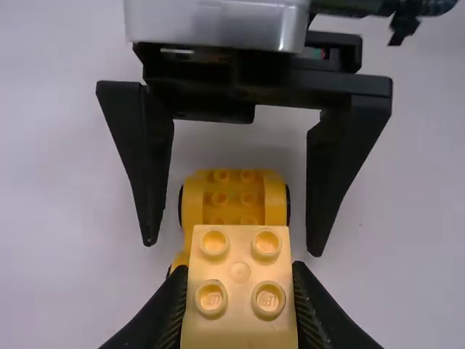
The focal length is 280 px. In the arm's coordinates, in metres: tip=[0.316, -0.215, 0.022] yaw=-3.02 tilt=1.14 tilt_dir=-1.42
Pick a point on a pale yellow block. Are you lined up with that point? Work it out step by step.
Pale yellow block: pixel (240, 251)
Where the gripper would land, going straight down: (240, 280)
Error right in the image ≈ 0.001 m
Error up in the image ≈ 0.006 m
Image right, in the arm's axes = (cos(yaw), sin(yaw)) = (cos(-3.02), sin(-3.02)) = (-0.993, -0.121)
Image up, in the arm's axes = (-sin(yaw), cos(yaw)) = (0.121, -0.993)
Move = error right * image right + error up * image up = 0.001 * (-0.993, -0.121) + 0.006 * (0.121, -0.993) = (0.000, -0.006) m
Goal = tip + move = (0.316, -0.215) + (0.000, -0.006) = (0.316, -0.221) m
Distance to move = sqrt(0.000^2 + (-0.006)^2) = 0.006 m
Lined up (within 0.02 m)? 0.006 < 0.02, so yes
